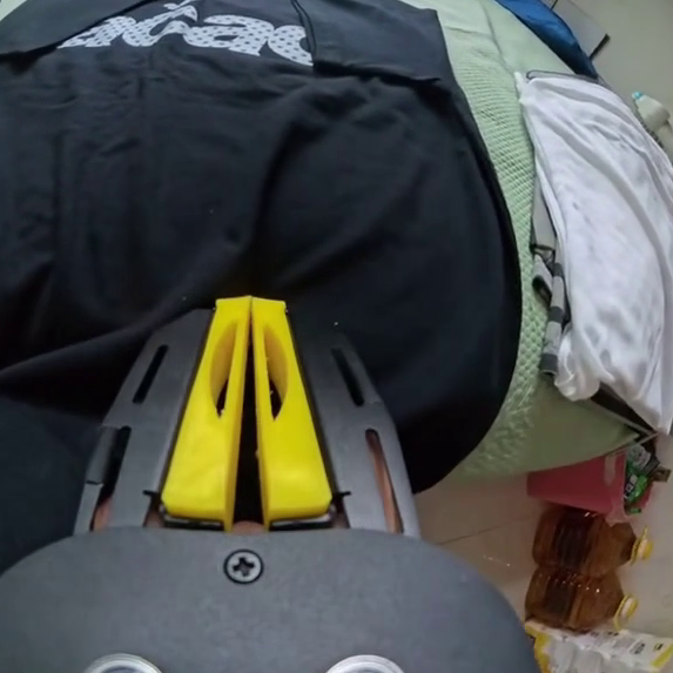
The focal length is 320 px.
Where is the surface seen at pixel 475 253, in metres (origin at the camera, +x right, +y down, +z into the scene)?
(0.084, -0.047, 0.187)

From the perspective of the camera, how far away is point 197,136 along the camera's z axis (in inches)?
5.99

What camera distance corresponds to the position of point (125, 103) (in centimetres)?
14.3

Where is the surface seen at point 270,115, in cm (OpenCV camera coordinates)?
(-3.4, -13.5, 16.9)

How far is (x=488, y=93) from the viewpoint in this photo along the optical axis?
0.268 metres

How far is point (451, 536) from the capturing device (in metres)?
0.650

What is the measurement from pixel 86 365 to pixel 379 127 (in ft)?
0.718

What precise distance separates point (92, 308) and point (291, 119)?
157mm

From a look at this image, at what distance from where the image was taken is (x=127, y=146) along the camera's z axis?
5.36 inches

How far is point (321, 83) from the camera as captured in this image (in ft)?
0.618

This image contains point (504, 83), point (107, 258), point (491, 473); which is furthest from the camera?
point (504, 83)

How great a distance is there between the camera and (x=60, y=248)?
113mm

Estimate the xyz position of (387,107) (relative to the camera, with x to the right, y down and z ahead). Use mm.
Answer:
(44, -158, 198)

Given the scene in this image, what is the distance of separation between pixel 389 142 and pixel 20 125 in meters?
0.251

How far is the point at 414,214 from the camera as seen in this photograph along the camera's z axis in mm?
178

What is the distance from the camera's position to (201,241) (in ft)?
0.453

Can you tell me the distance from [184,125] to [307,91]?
0.087 meters

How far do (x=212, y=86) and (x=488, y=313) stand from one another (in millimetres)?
224

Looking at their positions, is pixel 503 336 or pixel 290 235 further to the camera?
pixel 503 336

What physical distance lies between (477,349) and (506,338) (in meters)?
0.024

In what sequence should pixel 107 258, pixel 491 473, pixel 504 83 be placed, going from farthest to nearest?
pixel 504 83 > pixel 491 473 > pixel 107 258

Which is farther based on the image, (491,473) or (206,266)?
(491,473)
